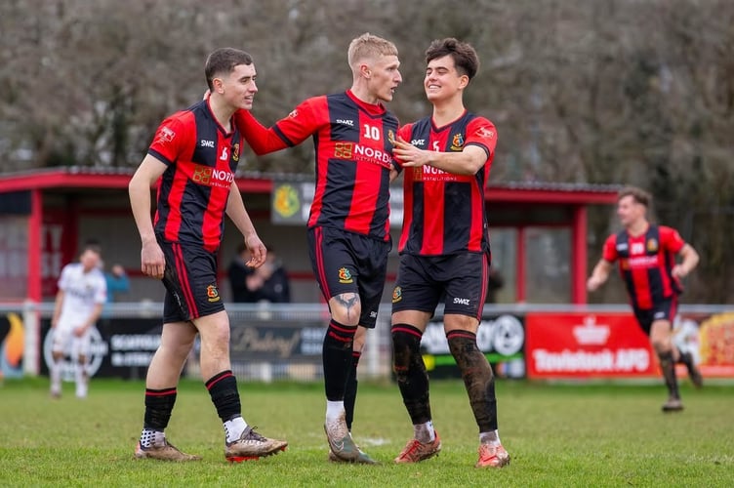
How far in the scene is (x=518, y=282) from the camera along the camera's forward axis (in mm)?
47406

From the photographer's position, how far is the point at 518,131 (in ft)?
203

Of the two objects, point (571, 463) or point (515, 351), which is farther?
point (515, 351)

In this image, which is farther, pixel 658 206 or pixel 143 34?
pixel 658 206

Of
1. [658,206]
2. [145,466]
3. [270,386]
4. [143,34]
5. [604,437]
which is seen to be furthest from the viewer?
[658,206]

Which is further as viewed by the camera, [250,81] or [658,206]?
[658,206]

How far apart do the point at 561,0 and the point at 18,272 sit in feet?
67.4

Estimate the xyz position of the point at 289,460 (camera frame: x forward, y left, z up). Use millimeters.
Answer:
(14461, 456, -1270)

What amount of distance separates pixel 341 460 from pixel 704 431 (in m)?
7.78

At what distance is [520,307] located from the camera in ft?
124

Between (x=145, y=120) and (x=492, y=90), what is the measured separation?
895 cm

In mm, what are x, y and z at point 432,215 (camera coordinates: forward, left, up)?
(14648, -392, 171)

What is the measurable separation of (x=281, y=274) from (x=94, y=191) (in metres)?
8.53

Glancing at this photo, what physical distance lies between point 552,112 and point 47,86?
1508 cm

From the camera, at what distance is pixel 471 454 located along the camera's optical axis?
51.8 ft

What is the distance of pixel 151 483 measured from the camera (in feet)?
39.7

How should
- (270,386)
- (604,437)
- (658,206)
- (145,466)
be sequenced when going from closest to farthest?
(145,466) → (604,437) → (270,386) → (658,206)

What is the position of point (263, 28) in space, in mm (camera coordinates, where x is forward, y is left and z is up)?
(55031, 2324, 4813)

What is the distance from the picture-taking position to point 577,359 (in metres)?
37.9

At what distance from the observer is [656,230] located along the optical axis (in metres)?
27.6

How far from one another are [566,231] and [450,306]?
43.1 m

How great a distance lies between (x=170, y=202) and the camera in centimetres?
1406

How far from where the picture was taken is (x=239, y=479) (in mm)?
12445
